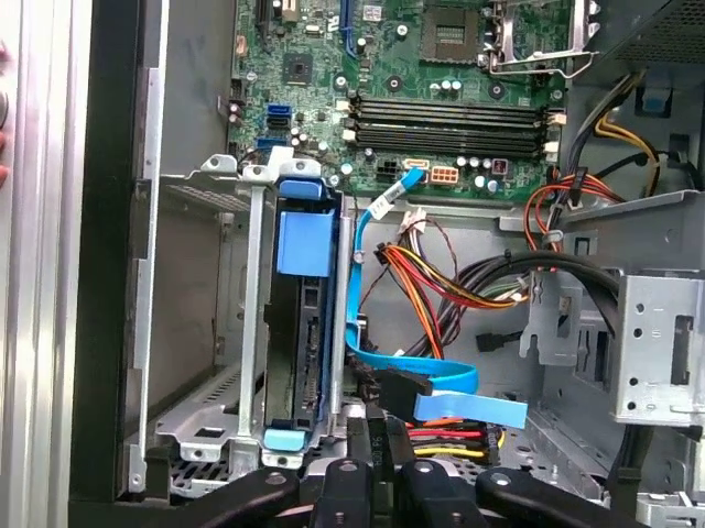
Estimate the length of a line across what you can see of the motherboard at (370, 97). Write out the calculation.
True size ≈ 24.3 cm
Opposite edges: (232, 92), (563, 104)
Apparent size = sqrt((563 - 232)^2 + (104 - 92)^2) = 331 px
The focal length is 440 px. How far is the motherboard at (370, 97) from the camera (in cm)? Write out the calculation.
Depth = focal length * true size / apparent size = 440 * 24.3 / 331 = 32.3 cm
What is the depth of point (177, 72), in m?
0.244
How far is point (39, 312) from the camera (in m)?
0.347
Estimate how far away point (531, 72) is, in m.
0.304
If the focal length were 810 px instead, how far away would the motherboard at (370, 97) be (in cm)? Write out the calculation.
Depth = focal length * true size / apparent size = 810 * 24.3 / 331 = 59.5 cm
